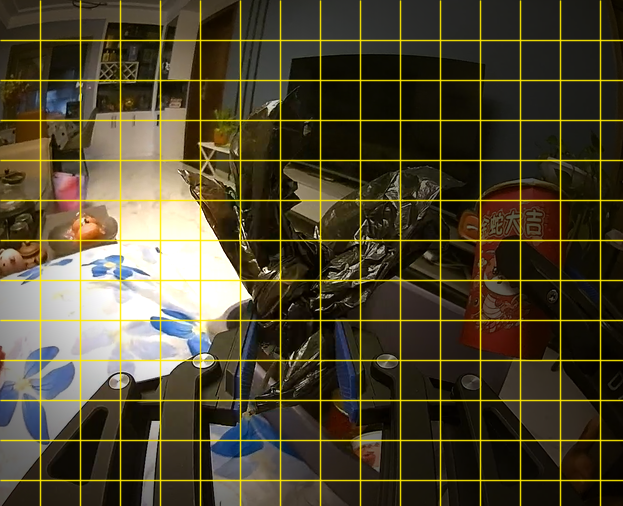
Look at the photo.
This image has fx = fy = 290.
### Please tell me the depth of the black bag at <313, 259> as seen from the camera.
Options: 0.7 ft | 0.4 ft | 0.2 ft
0.4 ft

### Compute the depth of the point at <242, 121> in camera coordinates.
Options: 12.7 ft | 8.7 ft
8.7 ft

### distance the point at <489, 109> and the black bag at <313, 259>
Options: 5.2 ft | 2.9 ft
5.2 ft

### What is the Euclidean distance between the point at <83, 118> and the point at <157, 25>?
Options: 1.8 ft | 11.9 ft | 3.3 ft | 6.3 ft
6.3 ft

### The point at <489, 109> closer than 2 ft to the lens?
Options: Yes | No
No

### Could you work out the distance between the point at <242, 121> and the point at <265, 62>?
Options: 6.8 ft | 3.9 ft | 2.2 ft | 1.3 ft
2.2 ft

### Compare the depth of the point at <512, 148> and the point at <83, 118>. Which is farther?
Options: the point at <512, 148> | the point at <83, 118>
the point at <83, 118>

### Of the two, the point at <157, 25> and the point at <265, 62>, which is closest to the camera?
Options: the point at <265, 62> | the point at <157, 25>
the point at <265, 62>

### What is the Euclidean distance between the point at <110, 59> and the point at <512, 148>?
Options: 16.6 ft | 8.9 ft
16.6 ft

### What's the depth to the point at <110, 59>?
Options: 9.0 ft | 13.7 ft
9.0 ft

